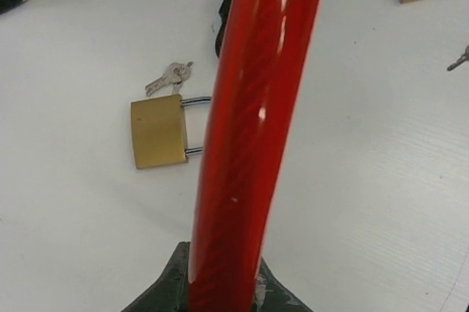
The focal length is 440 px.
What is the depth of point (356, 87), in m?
0.40
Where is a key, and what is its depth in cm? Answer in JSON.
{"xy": [178, 69], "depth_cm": 42.9}
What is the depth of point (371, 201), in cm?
38.3
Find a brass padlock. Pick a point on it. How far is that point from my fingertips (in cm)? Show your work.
Where the fingertips would meet: at (219, 249), depth ≈ 14.9 cm
Brass padlock: at (157, 117), depth ≈ 41.6 cm
Forward = object depth − fingertip depth = 41.6 − 14.9 = 26.7 cm
Right of the fingertips ≈ -6.3 cm
Down from the fingertips ≈ -9.3 cm
Straight-line distance = √(forward² + right² + down²) = √(26.7² + (-6.3)² + (-9.3)²) = 29.0 cm
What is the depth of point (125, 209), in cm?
42.9
